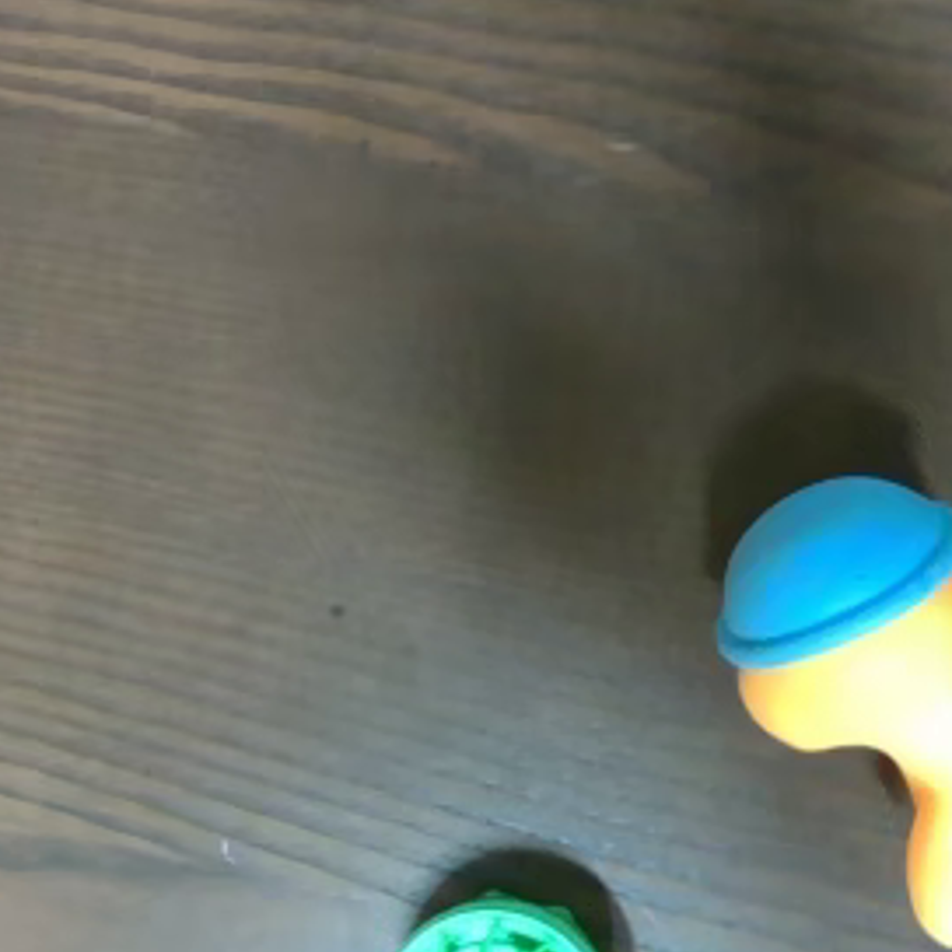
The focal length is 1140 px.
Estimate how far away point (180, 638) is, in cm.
28.0
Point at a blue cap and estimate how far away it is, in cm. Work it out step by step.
Location: (848, 554)
Edges: (724, 616), (946, 505)
Apparent size = sqrt((946 - 724)^2 + (616 - 505)^2) = 248 px
Actual size: about 4.7 cm
Depth = focal length * actual size / apparent size = 1140 * 4.7 / 248 = 21.6 cm
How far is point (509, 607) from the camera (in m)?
0.27
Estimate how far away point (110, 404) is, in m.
0.29
